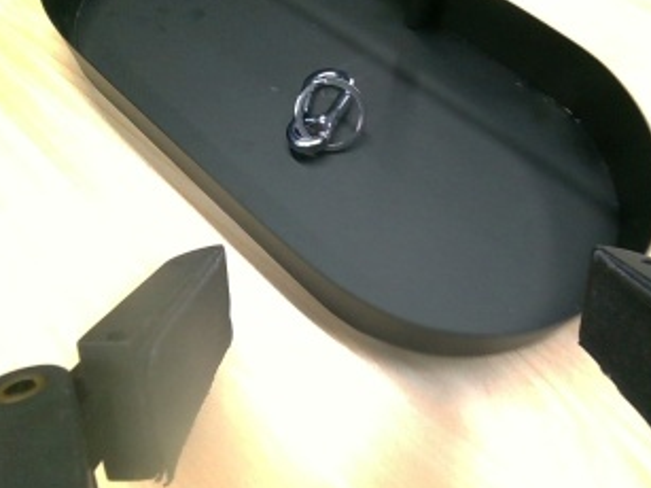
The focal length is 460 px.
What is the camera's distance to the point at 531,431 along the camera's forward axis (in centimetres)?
14.9

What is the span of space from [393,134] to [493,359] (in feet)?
0.35

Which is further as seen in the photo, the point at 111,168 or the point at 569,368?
the point at 111,168

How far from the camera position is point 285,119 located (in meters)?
0.21

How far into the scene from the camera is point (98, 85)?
215mm

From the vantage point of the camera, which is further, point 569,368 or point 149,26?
point 149,26

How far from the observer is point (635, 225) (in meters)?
0.17

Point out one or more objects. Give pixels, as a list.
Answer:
- small shiny metal ring [323, 113]

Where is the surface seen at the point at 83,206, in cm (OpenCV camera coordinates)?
(-9.6, -1.5, 19.3)

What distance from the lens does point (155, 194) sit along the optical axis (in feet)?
0.64

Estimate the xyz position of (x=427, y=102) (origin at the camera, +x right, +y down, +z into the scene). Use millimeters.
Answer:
(48, -67, 214)

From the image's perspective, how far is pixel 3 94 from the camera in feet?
0.72

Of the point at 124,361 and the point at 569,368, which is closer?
the point at 124,361

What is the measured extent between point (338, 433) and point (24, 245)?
5.46 inches

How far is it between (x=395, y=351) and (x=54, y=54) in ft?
0.70

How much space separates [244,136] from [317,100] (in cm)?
3.8

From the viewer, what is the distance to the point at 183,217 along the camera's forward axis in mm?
189

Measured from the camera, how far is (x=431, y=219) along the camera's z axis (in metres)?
0.19
